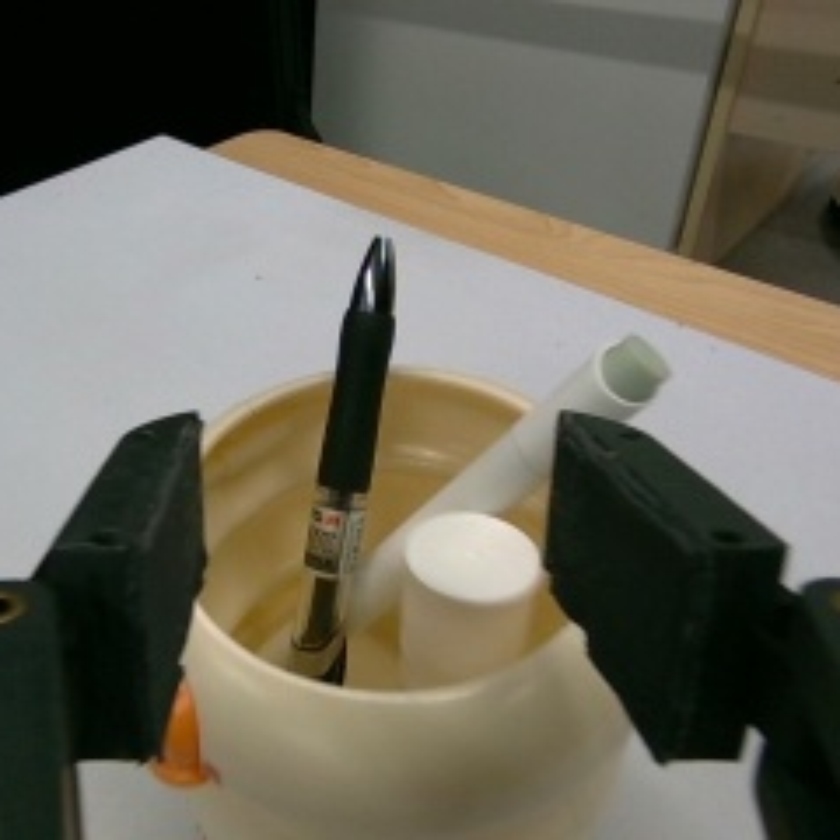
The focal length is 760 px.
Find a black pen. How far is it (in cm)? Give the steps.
Location: (330, 533)
Edge pixels: (318, 455), (374, 463)
Span in pixels = sqrt((374 - 318)^2 + (463 - 455)^2) = 57 px
Physical span ≈ 1.1 cm
Distance = focal length * physical span / span in pixels = 760 * 1.1 / 57 = 14.7 cm
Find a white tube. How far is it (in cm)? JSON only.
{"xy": [607, 390], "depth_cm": 10.9}
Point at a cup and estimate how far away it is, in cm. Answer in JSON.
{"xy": [365, 761], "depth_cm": 11.0}
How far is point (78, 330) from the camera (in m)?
0.38
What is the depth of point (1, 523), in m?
0.28
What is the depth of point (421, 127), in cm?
162.7
